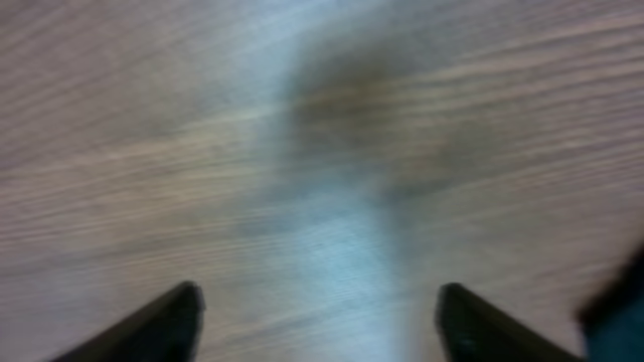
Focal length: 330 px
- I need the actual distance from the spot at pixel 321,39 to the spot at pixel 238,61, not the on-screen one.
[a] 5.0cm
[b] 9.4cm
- a
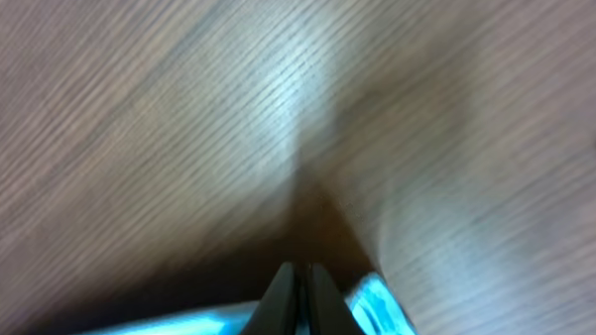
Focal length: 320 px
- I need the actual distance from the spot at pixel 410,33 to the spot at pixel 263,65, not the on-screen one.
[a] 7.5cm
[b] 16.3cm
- a
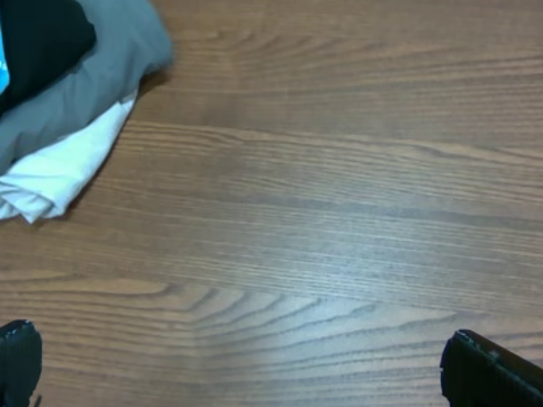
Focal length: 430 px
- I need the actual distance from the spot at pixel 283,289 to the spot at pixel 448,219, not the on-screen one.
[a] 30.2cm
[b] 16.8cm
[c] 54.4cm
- b
